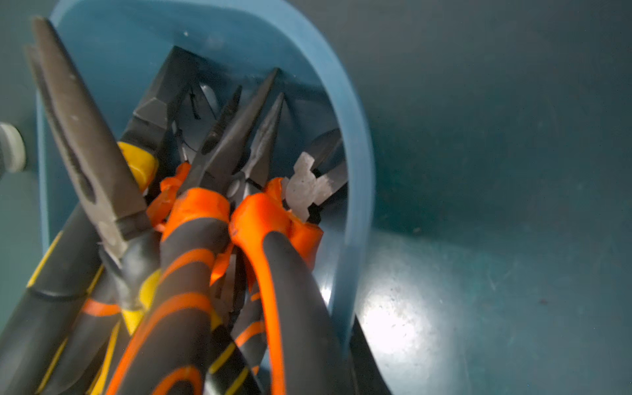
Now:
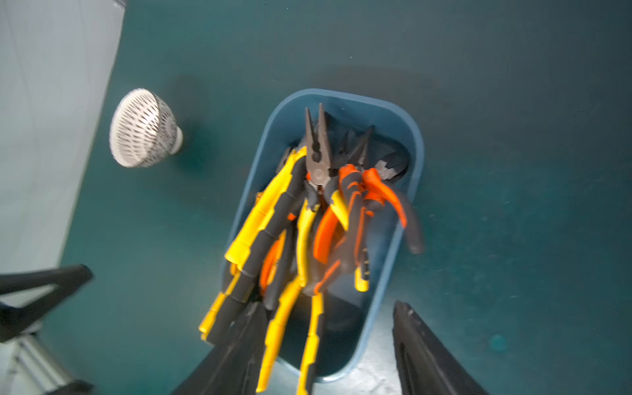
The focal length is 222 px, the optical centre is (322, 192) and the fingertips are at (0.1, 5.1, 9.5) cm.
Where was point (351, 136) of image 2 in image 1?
[245, 96]
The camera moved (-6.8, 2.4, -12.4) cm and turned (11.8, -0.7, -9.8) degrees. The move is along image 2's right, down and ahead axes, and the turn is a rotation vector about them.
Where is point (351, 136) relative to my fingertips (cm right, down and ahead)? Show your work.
In image 1: (245, 96)
Lens distortion: small
Without the rotation = (245, 96) rotated by (-11.8, 0.7, 9.8) degrees = (266, 136)
Parallax in x = 266 - 351 = -85 px
Pixels from centre = 266 - 322 = -56 px
Depth = (focal length * move right - pixels from centre * move ahead) / parallax = (222 * (-6.8) - (-56) * (-12.4)) / (-85) = (-1509.6 - 694.4) / (-85) = -2204 / (-85) = 25.9 cm
Right of the camera: about 3.4 cm
Down from the camera: about -6.1 cm
From the fingertips = (right, down, depth) - fingertips = (3.4, -6.1, 25.9) - (0.1, 5.1, 9.5) = (3.3, -11.2, 16.4) cm
Between the fingers? no
